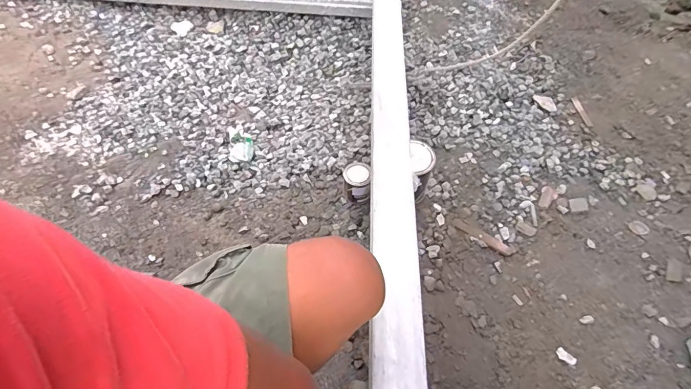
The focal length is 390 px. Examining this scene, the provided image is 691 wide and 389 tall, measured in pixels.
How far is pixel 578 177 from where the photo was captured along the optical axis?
3.539 ft

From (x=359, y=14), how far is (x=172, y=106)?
74.0 centimetres

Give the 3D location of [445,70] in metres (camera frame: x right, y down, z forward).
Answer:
(0.323, -0.399, 1.267)

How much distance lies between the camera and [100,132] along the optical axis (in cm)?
110.3

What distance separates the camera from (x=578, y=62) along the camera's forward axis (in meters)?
1.394

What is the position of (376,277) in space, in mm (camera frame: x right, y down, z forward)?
(35, 94, 441)

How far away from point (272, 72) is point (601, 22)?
6.101 feet

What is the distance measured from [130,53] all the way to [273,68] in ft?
1.634

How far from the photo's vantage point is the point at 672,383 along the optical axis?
2.482ft

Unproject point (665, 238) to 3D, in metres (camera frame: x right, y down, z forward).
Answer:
(0.773, 0.107, 0.947)

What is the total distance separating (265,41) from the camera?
1.417m

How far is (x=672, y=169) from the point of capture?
107.0cm

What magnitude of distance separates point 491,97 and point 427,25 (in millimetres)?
383

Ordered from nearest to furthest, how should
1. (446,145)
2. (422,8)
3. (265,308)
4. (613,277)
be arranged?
(265,308) < (613,277) < (446,145) < (422,8)

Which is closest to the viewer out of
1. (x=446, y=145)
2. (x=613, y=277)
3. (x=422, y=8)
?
(x=613, y=277)

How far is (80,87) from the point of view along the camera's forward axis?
1.233 m

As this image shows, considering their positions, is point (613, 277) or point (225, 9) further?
point (225, 9)

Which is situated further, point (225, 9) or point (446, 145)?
point (225, 9)

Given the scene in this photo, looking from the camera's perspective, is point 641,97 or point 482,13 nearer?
point 641,97

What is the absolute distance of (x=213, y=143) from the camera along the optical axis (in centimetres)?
113.3

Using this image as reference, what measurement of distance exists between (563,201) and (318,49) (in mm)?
929

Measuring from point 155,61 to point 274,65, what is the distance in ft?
1.319

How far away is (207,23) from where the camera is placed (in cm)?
146.9
